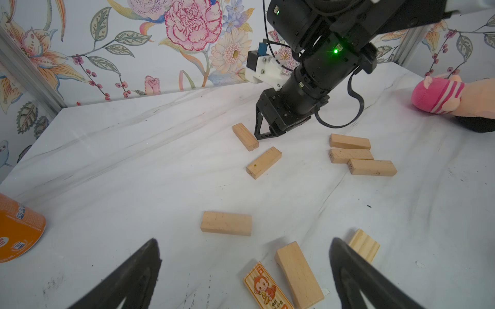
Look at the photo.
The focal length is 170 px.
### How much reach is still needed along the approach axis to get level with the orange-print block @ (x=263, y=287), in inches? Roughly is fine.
2 in.

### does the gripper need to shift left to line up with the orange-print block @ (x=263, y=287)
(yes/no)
No.

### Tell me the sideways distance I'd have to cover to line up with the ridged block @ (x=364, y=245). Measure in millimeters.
Right: 165 mm.

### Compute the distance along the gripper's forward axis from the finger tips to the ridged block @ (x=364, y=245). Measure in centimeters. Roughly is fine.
9 cm.

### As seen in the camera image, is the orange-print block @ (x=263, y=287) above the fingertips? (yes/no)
No.

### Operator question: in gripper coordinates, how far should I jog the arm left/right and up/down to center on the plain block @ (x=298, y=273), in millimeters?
Right: 64 mm, then down: 124 mm.

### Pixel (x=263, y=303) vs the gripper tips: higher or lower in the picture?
Lower.

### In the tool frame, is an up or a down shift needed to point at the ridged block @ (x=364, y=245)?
Down.

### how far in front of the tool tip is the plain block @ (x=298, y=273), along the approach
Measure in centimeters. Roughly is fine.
6 cm.

